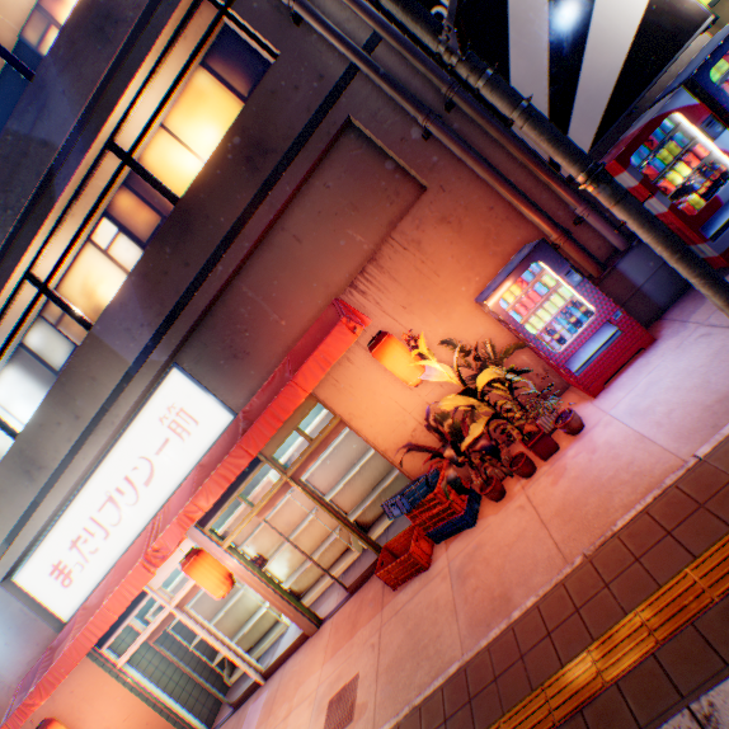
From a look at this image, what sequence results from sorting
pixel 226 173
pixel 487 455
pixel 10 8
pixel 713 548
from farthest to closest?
pixel 10 8 → pixel 226 173 → pixel 487 455 → pixel 713 548

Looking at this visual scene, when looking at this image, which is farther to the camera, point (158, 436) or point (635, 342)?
point (158, 436)

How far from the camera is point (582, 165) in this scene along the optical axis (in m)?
3.72

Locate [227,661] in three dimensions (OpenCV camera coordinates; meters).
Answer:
(-3.40, 7.37, 10.26)

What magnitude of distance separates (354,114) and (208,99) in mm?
3050

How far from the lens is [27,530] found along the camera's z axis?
8.09 meters

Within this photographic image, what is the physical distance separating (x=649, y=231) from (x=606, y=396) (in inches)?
97.9

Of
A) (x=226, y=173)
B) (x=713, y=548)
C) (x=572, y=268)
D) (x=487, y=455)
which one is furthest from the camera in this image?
(x=226, y=173)

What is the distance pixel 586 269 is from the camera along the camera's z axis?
5.92 metres

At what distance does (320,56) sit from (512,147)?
3.17 meters

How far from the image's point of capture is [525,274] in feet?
18.3

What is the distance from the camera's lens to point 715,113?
197 inches

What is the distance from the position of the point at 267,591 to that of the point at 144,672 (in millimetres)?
3774

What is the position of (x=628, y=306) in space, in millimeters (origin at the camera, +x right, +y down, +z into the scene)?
(3797, -839, 5825)

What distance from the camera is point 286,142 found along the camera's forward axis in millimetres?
6283

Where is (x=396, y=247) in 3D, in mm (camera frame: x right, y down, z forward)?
(516, -1869, 6405)

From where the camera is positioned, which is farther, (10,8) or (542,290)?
(10,8)

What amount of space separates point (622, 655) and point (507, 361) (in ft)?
13.7

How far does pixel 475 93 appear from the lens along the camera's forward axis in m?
3.77

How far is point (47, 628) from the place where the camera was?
8.48 m

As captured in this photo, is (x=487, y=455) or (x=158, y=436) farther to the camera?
(x=158, y=436)

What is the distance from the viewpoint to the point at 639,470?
13.6 ft

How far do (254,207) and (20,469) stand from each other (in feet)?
22.1
